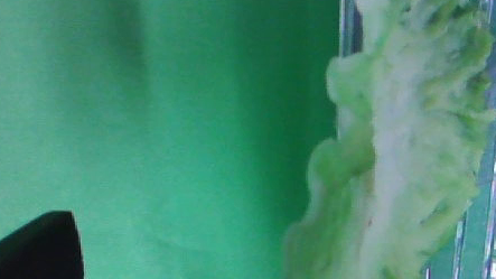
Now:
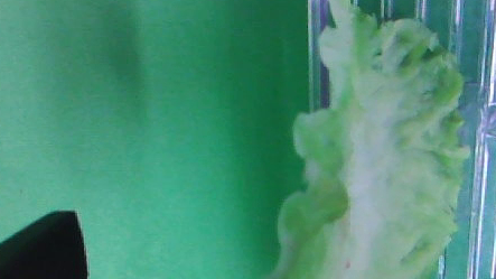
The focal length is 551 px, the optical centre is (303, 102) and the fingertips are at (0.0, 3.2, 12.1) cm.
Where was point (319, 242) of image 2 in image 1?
[346, 195]
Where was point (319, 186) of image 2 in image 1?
[349, 136]
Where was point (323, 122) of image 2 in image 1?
[356, 64]
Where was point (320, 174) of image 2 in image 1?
[351, 123]
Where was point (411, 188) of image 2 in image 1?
[434, 150]
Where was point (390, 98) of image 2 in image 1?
[416, 56]
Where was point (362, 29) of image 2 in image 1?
out of view
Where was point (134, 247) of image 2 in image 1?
[153, 202]
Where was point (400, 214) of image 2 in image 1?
[422, 175]
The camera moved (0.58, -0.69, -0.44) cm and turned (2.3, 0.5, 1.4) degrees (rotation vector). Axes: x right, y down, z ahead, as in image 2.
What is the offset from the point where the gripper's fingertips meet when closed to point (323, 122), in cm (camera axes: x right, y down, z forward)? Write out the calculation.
In image 1: (356, 64)
Lens distortion: small
With the camera's turn undone = (356, 64) rotated by (-2.3, -0.5, -1.4) degrees = (350, 85)
Parallax in y = 85 - 122 = -37 px
Pixels from centre = 85 - 102 = -17 px
Depth = (focal length * move down - pixels from centre * move ahead) / parallax = (551 * (-0.69) - (-17) * (-0.44)) / (-37) = (-380.19 - 7.48) / (-37) = -387.67 / (-37) = 10.5 cm
Right of the camera = (x - centre x) * depth / focal length = (323 - 303) * 10.5 / 551 = 0.4 cm
Down from the camera = (y - centre y) * depth / focal length = (122 - 102) * 10.5 / 551 = 0.4 cm
From the fingertips = (right, down, depth) - fingertips = (0.4, 0.4, 10.5) - (0.0, 3.2, 12.1) = (0.4, -2.8, -1.6) cm
Is that point where the fingertips would close? no
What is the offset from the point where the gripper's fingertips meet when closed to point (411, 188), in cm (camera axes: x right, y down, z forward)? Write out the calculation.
In image 1: (434, 150)
Lens distortion: small
With the camera's turn undone = (434, 150) rotated by (-2.3, -0.5, -1.4) degrees = (431, 169)
Parallax in x = 431 - 411 = 20 px
Pixels from centre = 431 - 303 = 128 px
Depth = (focal length * move right - pixels from centre * move ahead) / parallax = (551 * 0.58 - 128 * (-0.44)) / 20 = (319.58 - (-56.32)) / 20 = 375.9 / 20 = 18.8 cm
Right of the camera = (x - centre x) * depth / focal length = (411 - 303) * 18.8 / 551 = 3.7 cm
Down from the camera = (y - centre y) * depth / focal length = (188 - 102) * 18.8 / 551 = 2.9 cm
From the fingertips = (right, down, depth) - fingertips = (3.7, 2.9, 18.8) - (0.0, 3.2, 12.1) = (3.7, -0.3, 6.7) cm
Is that point where the fingertips would close? no
